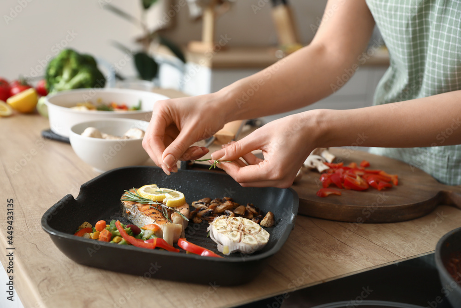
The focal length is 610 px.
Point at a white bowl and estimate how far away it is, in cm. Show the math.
Position in the image: (93, 95)
Endpoints: (48, 112), (168, 97)
Size in pixels = sqrt((168 - 48)^2 + (112 - 97)^2) = 121 px
Real size: about 21.2 cm
Depth = focal length * real size / size in pixels = 610 * 21.2 / 121 = 106.9 cm
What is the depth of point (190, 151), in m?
0.77
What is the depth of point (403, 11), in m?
0.85
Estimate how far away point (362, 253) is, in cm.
68.2
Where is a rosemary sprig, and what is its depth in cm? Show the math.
Position in the image: (150, 202)
Endpoints: (124, 193), (188, 219)
Size in pixels = sqrt((188 - 124)^2 + (219 - 193)^2) = 69 px
Real size: about 8.3 cm
Depth = focal length * real size / size in pixels = 610 * 8.3 / 69 = 73.4 cm
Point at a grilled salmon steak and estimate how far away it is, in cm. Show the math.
Position in the image: (157, 219)
Endpoints: (121, 207), (185, 228)
Size in pixels = sqrt((185 - 121)^2 + (228 - 207)^2) = 67 px
Real size: about 7.7 cm
Depth = focal length * real size / size in pixels = 610 * 7.7 / 67 = 70.1 cm
